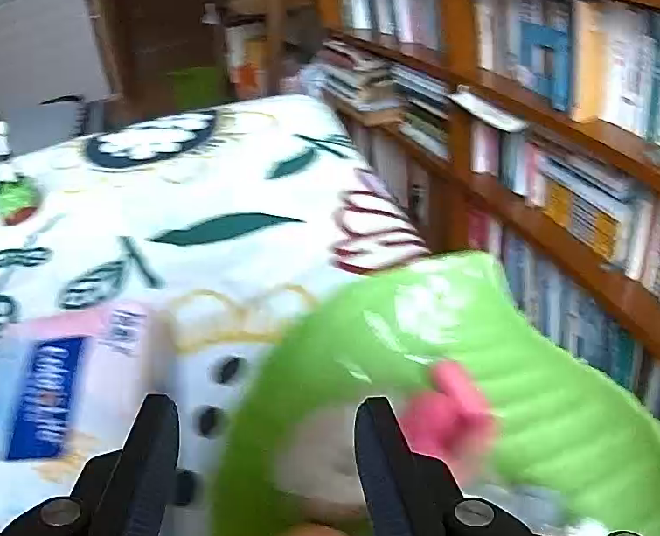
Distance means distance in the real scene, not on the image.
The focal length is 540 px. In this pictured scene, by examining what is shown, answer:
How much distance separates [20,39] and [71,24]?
372 mm

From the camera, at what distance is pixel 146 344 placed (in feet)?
0.781

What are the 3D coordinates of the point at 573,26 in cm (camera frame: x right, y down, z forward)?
(40.8, -38.7, 75.1)

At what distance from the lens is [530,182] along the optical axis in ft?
3.591

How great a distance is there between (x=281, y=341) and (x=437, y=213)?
1306mm

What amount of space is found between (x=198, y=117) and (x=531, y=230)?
0.734 meters

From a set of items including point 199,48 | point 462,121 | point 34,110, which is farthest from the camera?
point 199,48

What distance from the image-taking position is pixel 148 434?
0.099 meters

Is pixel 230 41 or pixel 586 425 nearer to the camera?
pixel 586 425

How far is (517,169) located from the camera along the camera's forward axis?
1120 mm

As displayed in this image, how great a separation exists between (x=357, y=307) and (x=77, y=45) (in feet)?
12.074

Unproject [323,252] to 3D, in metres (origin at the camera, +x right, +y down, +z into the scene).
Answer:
(-0.004, -0.010, 0.360)

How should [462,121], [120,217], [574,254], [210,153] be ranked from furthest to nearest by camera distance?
[462,121] → [574,254] → [210,153] → [120,217]

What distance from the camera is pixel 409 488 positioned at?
8.8 cm

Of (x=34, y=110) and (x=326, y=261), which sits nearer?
(x=326, y=261)

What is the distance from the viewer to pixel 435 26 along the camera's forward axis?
4.063 ft

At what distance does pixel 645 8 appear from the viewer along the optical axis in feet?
2.115

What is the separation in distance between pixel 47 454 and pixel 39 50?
12.248 feet

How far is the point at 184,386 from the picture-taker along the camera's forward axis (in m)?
0.273

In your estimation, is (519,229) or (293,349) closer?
(293,349)

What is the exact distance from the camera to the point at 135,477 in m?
0.086

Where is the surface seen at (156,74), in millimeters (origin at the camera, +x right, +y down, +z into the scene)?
(-1262, -1452, 3688)

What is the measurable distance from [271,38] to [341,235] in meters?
1.604
